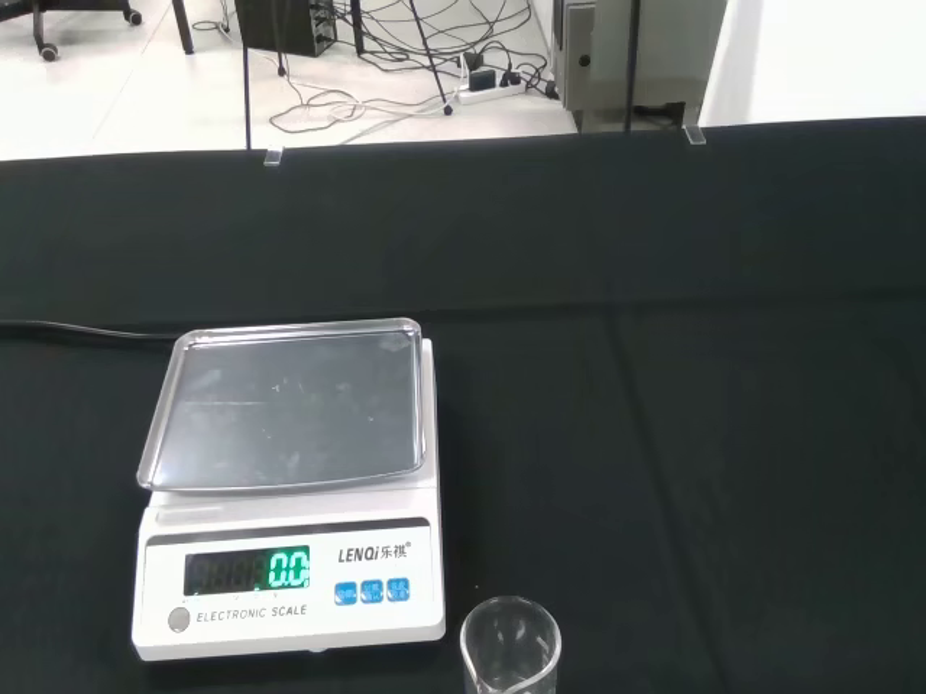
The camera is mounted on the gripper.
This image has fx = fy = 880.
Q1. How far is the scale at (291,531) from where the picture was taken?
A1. About 22.0 inches from the camera.

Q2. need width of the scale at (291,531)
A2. The scale at (291,531): about 7.2 inches.

